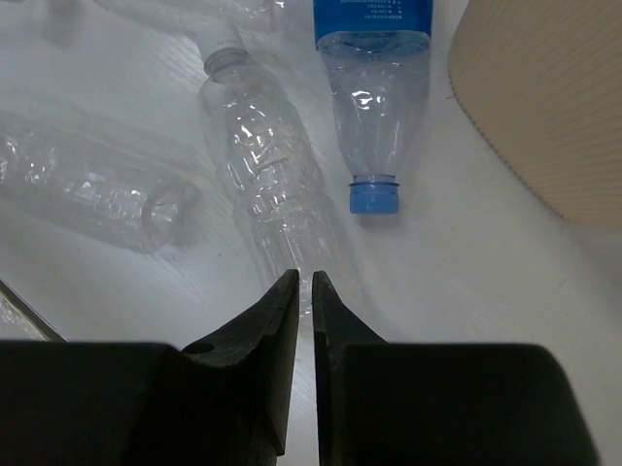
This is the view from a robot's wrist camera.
What translation, in cm, carries the fingertip point onto the plain bottle? Express it along the camera axes: x right, y forward, z up.
(-3.1, 10.5, 6.8)
